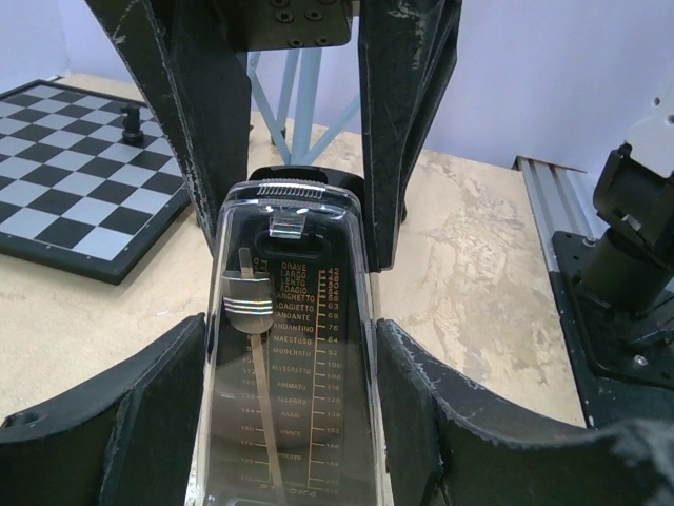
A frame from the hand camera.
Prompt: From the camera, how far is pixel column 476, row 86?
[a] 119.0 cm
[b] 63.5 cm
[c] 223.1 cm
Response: b

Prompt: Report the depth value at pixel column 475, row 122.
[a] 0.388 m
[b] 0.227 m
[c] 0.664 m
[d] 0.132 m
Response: c

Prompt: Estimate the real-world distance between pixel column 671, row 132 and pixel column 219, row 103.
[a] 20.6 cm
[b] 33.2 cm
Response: b

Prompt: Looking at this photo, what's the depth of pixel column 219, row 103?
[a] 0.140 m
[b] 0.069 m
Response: a

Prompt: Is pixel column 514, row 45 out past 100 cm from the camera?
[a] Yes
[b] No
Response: b

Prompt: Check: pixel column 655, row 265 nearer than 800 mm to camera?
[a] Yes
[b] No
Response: a

